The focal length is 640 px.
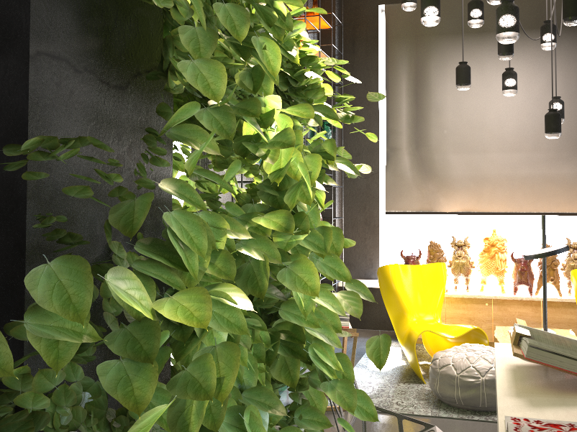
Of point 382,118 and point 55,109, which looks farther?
point 382,118

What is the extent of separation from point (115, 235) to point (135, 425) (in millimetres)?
637

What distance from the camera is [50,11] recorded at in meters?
1.06

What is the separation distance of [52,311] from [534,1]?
7042 mm

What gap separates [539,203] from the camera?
6.66 metres

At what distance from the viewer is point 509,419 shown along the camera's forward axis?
1.95 meters

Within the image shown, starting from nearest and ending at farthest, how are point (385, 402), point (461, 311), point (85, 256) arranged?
point (85, 256) → point (385, 402) → point (461, 311)

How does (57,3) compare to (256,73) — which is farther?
(256,73)

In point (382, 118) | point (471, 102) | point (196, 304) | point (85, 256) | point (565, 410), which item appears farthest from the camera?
point (382, 118)

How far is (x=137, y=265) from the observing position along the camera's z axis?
84 cm

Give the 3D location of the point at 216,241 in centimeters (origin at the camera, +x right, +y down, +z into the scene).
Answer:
(-10, 4, 93)

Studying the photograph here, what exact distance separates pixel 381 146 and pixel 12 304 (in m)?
6.53

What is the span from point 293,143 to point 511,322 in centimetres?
574

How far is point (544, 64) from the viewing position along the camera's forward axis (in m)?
6.60

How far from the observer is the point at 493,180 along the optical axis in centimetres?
679

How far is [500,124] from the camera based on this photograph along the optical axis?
266 inches

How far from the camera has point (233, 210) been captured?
42.4 inches

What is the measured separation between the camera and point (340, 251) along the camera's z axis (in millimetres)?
1379

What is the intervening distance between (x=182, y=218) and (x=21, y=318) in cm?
35

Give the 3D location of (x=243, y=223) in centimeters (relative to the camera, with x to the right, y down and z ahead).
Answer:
(-7, 1, 103)

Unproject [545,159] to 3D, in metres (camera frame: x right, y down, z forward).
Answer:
(2.73, -0.59, 6.63)

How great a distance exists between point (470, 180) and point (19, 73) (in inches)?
249

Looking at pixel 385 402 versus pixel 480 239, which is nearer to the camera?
pixel 385 402
